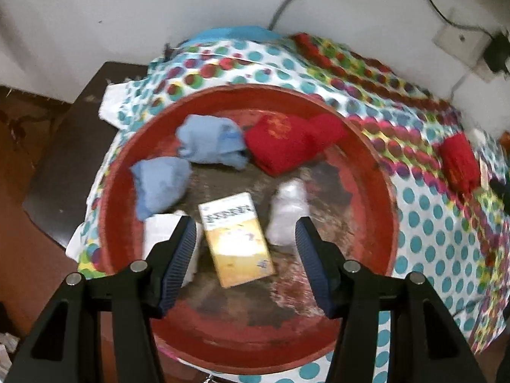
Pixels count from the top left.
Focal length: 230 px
In photo terms, if a rope tied to the white cloth at pixel [158, 232] is pulled rightwards, does the white cloth at pixel [158, 232] move away from the centre or toward the centre?
toward the centre
Sharing only one half of the picture, right or left, which half would mostly leave out the round red tray at pixel [350, 148]?
left
Which way should the round red tray at pixel [350, 148] slide to reach the nearer side edge of the photo, right or left?
right
